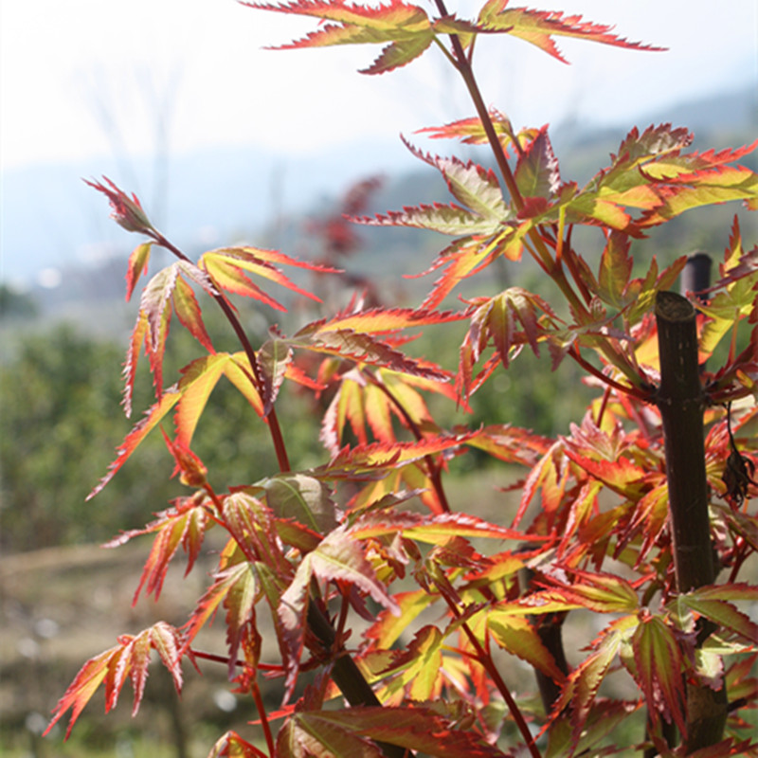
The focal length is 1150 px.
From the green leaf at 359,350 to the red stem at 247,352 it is four centimetres.
